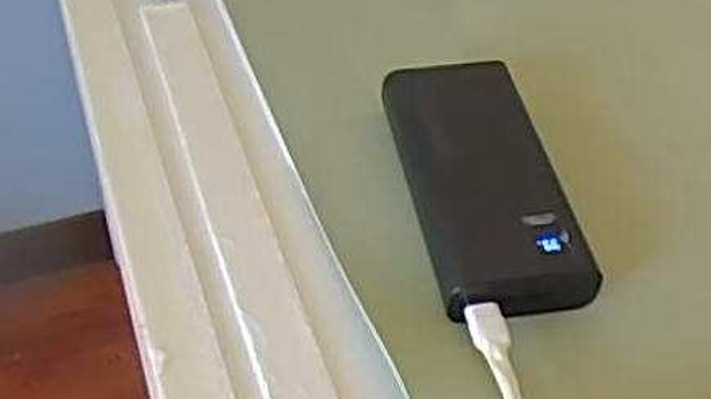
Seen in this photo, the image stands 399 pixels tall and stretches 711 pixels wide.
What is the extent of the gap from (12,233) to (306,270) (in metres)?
0.990

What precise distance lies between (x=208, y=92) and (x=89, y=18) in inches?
3.65

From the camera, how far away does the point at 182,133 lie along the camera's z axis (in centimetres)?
49.3

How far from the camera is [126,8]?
0.565 metres

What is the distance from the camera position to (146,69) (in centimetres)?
52.4

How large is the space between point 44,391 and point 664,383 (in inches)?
39.05

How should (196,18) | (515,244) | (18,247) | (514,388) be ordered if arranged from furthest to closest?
1. (18,247)
2. (196,18)
3. (515,244)
4. (514,388)

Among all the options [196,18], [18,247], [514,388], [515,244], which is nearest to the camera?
[514,388]

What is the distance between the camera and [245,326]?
1.372ft

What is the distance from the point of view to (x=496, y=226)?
0.426 metres

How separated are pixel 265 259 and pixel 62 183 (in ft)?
2.960

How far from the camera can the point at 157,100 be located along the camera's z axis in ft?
1.663

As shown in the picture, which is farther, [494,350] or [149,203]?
[149,203]

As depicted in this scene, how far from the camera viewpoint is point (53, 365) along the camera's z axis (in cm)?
127.2

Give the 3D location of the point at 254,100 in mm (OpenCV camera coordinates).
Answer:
(-55, -53, 518)

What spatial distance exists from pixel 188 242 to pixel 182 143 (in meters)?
0.067

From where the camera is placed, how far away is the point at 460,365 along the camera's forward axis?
409mm

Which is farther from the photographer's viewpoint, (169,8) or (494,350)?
(169,8)

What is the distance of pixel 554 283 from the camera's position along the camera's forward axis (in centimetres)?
41.7

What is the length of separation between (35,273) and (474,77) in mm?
998

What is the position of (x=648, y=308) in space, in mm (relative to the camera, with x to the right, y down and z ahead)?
(130, 48, 439)

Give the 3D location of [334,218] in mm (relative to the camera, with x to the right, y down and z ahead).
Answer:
(-10, 9, 469)
